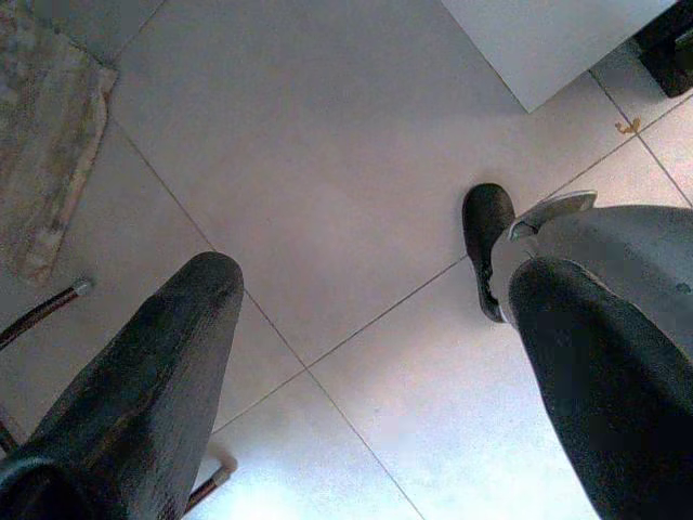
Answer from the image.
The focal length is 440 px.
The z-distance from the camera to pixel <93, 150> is 655 mm.
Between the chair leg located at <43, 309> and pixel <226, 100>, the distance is 431 mm.
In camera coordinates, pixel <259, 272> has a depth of 649 mm.
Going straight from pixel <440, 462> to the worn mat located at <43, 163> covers 752 mm.
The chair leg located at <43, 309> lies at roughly 681 mm from the camera.
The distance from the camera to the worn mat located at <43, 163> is 672 mm.
